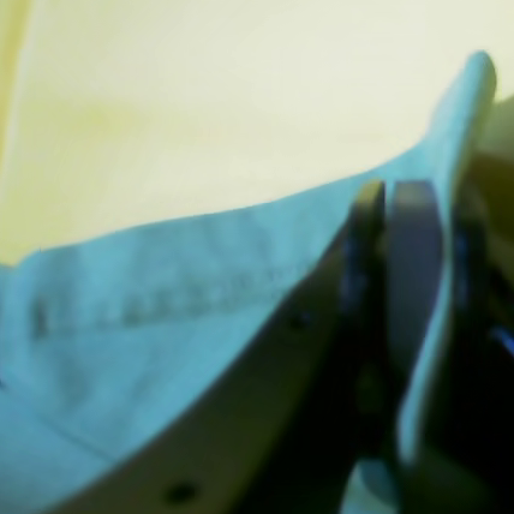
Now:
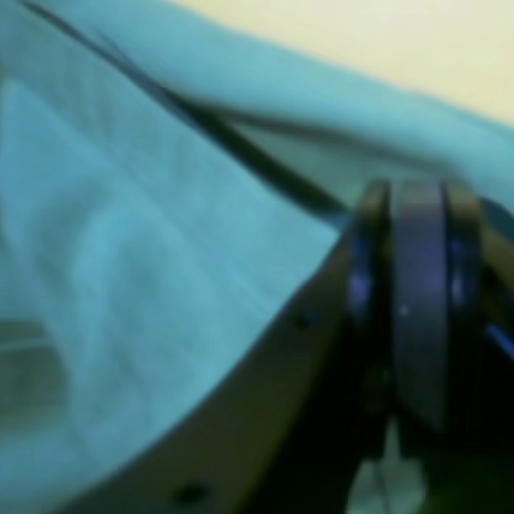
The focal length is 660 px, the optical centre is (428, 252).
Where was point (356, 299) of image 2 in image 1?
on the gripper
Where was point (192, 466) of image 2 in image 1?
on the gripper
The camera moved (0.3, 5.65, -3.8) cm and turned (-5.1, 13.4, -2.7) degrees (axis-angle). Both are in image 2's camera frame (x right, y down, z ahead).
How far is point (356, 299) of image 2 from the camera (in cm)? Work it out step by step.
In image 1: it moves with the camera, so can't triangulate
Depth ~ 9.0 cm
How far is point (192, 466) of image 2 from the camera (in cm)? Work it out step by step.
In image 1: it moves with the camera, so can't triangulate
Depth ~ 6.2 cm
